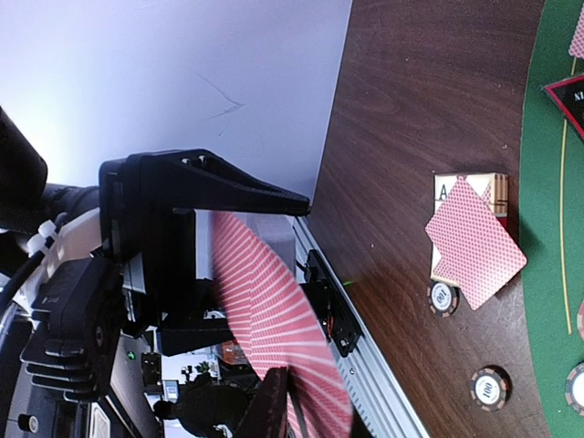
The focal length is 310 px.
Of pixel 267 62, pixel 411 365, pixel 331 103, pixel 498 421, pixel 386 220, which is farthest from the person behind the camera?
pixel 331 103

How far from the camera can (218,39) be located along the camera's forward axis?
429 millimetres

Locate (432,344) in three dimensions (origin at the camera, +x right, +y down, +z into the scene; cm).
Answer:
(13.7, 12.8, 27.2)

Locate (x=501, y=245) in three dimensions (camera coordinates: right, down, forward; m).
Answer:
(0.144, 0.020, 0.185)

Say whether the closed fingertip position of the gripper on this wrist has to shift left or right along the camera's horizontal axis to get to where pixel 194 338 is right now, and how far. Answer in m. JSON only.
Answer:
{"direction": "left", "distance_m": 0.056}

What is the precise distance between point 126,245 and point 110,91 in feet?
1.421

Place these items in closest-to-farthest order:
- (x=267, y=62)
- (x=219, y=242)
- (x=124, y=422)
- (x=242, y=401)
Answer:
(x=219, y=242) → (x=267, y=62) → (x=242, y=401) → (x=124, y=422)

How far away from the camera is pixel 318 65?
48.1 cm

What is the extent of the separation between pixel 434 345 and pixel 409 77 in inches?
11.14

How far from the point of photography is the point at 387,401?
1.093 feet

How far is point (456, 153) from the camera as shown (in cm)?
24.8

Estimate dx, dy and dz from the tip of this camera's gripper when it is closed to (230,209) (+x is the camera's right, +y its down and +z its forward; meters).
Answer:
(-0.031, -0.058, 0.045)

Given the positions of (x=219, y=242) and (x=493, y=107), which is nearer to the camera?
(x=219, y=242)

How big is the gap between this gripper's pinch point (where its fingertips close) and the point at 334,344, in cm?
41.3

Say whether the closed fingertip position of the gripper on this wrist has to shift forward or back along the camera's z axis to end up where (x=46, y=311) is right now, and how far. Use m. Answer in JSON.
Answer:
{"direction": "back", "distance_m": 0.026}

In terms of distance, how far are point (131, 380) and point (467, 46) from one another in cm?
557.0

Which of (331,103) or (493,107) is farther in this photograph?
(331,103)

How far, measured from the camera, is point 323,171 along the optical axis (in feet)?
1.725

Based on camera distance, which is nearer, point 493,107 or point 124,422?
point 493,107

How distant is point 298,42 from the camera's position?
0.455 meters

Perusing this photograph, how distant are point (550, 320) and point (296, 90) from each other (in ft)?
1.584

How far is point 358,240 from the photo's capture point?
0.419 m

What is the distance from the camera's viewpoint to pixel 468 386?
0.221m

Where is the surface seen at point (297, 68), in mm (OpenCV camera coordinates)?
(2, -249, 480)

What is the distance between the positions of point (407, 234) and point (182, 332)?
0.828 feet

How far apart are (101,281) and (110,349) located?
27mm

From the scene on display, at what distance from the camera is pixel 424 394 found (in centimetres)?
27.4
